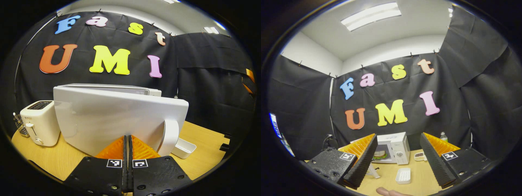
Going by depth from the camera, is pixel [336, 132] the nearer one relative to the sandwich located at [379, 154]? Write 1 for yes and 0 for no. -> 0
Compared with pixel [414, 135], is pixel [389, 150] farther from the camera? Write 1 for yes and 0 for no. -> 0
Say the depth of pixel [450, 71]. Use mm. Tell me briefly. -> 913mm from the camera.
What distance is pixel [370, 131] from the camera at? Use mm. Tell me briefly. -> Maybe 944mm.
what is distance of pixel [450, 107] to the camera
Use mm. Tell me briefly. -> Around 812mm.
